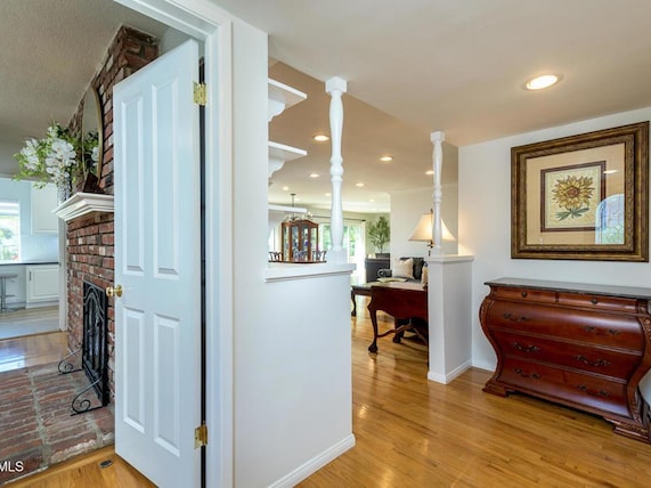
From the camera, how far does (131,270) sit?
1.68m

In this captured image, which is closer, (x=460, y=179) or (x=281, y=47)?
(x=281, y=47)

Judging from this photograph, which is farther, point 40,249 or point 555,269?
point 40,249

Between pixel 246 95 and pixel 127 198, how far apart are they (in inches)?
32.1

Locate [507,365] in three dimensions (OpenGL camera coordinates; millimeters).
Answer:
(1417, -940, -2509)

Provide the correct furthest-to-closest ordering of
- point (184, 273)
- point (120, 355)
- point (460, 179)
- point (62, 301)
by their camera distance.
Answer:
point (62, 301), point (460, 179), point (120, 355), point (184, 273)

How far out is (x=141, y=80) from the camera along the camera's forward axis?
163 cm

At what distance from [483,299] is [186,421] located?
2.43 meters

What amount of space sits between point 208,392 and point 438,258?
203 cm

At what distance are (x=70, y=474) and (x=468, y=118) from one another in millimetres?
3238

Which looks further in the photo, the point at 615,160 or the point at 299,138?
the point at 299,138

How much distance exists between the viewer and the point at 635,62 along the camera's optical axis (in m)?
1.66

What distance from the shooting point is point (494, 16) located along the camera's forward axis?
1.36 metres

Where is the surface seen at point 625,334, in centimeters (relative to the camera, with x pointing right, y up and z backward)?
(185, -56, -196)

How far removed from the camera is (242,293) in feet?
4.59

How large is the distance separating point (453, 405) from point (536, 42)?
2291 millimetres

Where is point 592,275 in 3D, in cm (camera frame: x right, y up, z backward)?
(207, -24, -248)

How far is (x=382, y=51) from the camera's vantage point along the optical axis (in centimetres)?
163

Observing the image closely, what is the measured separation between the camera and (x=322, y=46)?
1599 millimetres

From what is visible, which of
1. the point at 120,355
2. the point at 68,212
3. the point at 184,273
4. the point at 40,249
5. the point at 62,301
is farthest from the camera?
the point at 40,249

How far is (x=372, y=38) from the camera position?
1.52 meters

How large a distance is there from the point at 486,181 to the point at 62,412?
12.0ft

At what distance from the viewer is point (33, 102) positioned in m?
2.85
